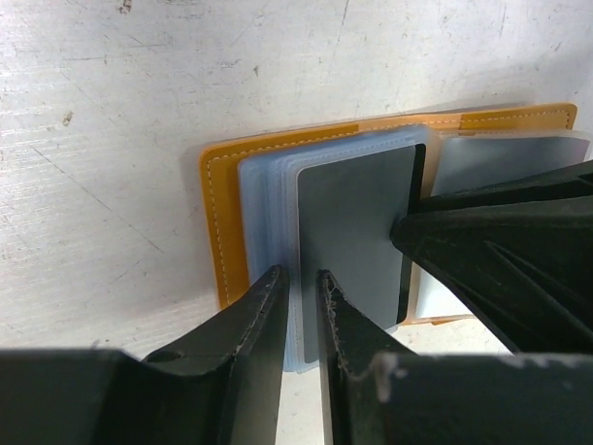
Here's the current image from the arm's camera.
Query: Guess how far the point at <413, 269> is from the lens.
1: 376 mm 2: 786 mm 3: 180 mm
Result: 3: 180 mm
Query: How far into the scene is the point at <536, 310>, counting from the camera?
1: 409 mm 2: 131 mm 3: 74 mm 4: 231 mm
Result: 2: 131 mm
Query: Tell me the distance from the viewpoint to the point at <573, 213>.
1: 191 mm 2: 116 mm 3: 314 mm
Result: 2: 116 mm
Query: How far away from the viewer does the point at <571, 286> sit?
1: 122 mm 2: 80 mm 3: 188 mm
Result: 1: 122 mm
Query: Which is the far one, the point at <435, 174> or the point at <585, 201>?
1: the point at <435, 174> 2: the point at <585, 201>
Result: 1: the point at <435, 174>
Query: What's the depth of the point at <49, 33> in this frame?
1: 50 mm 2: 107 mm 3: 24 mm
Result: 2: 107 mm
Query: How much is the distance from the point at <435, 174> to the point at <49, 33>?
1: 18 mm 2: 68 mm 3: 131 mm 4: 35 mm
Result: 3: 131 mm
